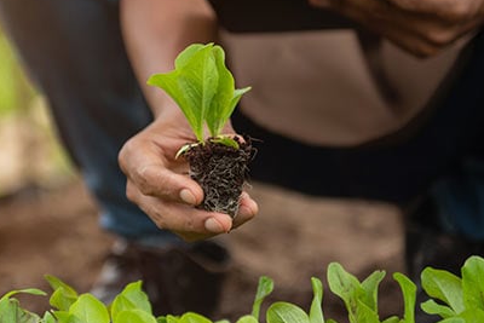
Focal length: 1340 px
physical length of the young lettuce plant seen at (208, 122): 4.5in.
